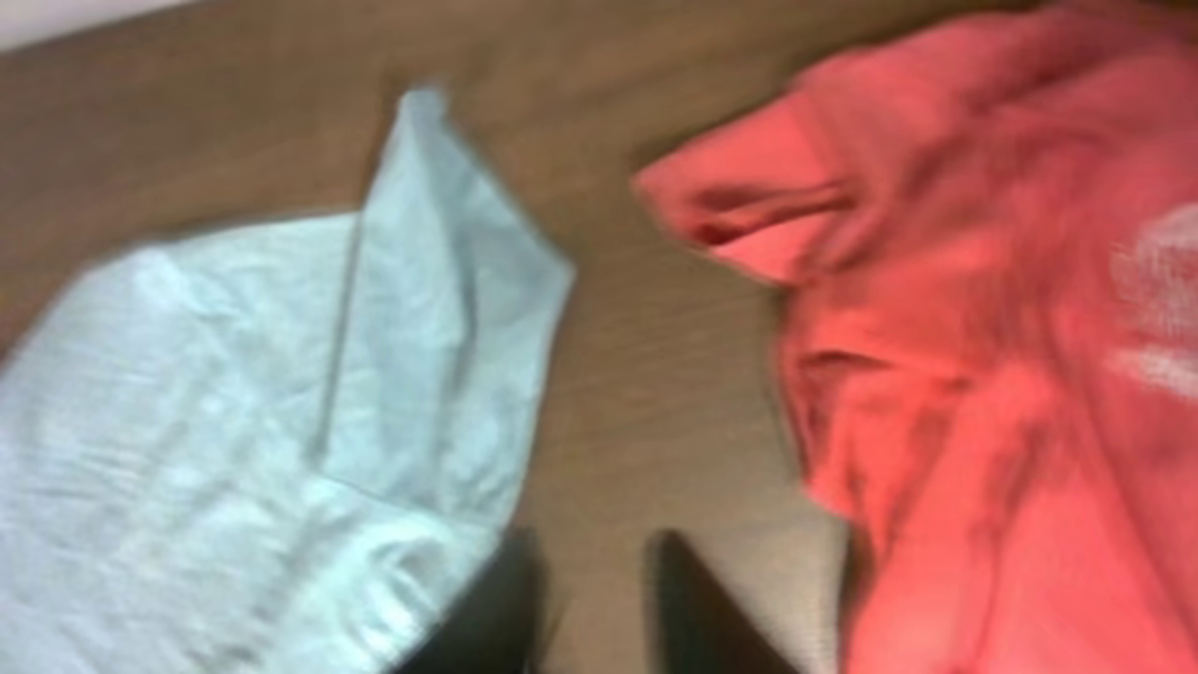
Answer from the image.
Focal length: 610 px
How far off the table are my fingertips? 208 millimeters
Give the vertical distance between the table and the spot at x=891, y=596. 17 millimeters
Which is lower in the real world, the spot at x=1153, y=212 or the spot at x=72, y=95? the spot at x=72, y=95
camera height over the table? 303 millimeters
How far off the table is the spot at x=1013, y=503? 22 millimeters
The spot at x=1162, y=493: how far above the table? 22 millimeters
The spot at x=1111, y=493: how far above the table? 16 millimeters
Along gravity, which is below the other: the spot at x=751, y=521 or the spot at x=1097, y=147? the spot at x=751, y=521
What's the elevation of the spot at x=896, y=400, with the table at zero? 21 millimeters
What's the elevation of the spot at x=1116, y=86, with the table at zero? 34 millimeters
